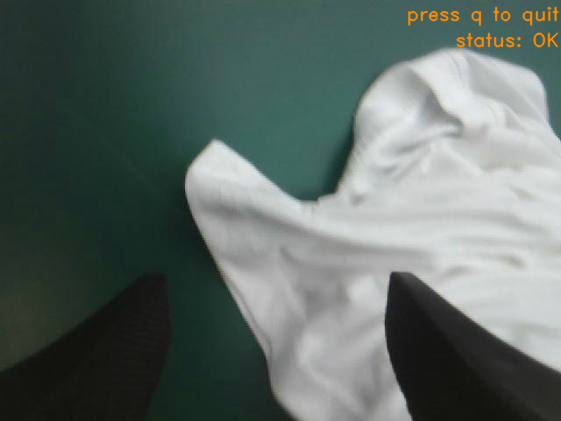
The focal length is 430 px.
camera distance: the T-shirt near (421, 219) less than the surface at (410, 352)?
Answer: no
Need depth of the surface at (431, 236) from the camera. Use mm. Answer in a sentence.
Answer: From the viewpoint of this photo, the surface at (431, 236) is 225 millimeters away.
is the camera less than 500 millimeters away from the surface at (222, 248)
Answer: yes
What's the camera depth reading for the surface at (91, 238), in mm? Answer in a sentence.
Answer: The distance from the camera to the surface at (91, 238) comes out to 206 millimeters.
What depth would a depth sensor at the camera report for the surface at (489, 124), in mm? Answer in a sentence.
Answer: Relative to the camera, the surface at (489, 124) sits at a depth of 233 millimeters.
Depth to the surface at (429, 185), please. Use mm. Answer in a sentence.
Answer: The distance between the lens and the surface at (429, 185) is 231 millimeters.
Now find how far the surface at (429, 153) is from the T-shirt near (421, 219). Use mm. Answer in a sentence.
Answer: The distance separating the T-shirt near (421, 219) and the surface at (429, 153) is roughly 36 millimeters.
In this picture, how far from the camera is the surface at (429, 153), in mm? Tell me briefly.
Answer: The depth at the surface at (429, 153) is 229 millimeters.
